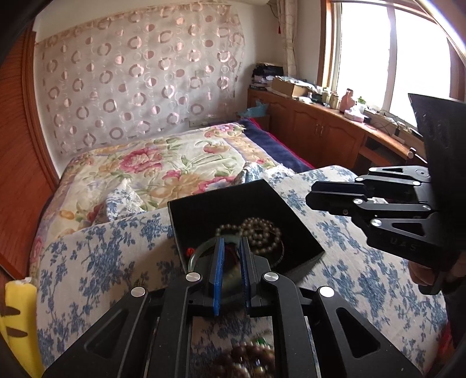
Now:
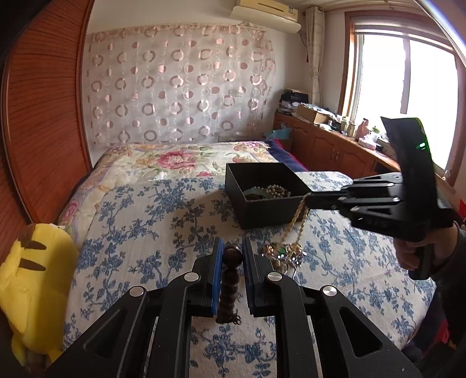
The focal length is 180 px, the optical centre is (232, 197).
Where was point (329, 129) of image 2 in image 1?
[310, 102]
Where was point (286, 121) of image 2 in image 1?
[261, 96]
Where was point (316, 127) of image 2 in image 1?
[295, 101]
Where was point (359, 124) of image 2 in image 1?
[343, 95]
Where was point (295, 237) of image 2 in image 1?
hidden
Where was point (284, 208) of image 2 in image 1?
hidden
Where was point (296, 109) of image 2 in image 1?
[270, 83]
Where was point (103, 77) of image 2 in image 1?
[60, 82]
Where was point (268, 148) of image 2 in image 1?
[244, 130]
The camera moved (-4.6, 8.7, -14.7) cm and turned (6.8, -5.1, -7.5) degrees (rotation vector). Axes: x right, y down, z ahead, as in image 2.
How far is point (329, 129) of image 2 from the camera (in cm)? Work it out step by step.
Match in image 1: (310, 102)
Lens distortion: too large to triangulate
Depth ≈ 155.2 cm
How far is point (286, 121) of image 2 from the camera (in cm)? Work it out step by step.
Match in image 1: (261, 96)
Lens distortion: too large to triangulate
Depth ≈ 202.2 cm
